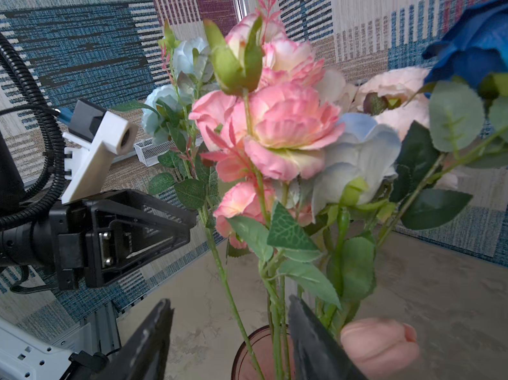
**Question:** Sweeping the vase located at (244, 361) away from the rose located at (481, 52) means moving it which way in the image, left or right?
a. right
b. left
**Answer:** b

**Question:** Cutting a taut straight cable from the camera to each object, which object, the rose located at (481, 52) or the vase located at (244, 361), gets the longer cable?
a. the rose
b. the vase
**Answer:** b

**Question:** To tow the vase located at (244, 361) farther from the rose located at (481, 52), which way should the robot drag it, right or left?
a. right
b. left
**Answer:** b

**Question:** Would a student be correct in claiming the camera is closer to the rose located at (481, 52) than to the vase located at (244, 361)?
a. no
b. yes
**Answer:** b

